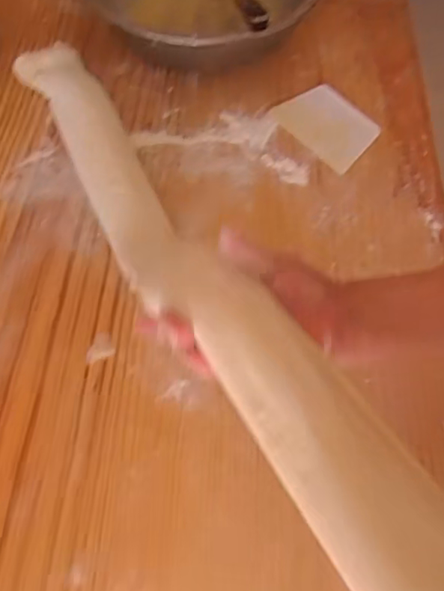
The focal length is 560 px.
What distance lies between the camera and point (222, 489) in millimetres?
526

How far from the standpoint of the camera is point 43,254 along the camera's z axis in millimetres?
643

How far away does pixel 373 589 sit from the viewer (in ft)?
0.870

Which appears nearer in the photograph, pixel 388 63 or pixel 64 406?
pixel 64 406

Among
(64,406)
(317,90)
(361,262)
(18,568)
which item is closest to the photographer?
(18,568)

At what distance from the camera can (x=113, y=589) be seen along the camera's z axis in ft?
1.618

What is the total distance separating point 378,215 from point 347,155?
0.295 ft

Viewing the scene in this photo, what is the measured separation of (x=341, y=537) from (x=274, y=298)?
0.159 m

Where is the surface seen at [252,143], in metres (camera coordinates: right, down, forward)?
(0.039, -0.191, 0.688)

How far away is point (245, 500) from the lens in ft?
1.714

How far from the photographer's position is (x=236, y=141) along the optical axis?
0.692 metres

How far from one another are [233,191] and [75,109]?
8.13 inches

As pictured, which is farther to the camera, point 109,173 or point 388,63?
point 388,63

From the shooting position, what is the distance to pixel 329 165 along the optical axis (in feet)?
2.184

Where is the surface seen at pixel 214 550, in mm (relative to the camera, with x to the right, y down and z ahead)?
(-4, 220, 507)

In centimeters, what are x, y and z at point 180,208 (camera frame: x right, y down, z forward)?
(-4.6, -10.0, 63.7)

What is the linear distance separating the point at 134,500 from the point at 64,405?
113mm

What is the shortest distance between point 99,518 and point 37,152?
42.7 cm

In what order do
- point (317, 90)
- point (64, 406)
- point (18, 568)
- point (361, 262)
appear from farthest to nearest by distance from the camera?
point (317, 90)
point (361, 262)
point (64, 406)
point (18, 568)

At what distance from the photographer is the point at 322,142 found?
0.676 m

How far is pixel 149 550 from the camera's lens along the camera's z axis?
19.91 inches

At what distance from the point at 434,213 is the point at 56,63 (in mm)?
493
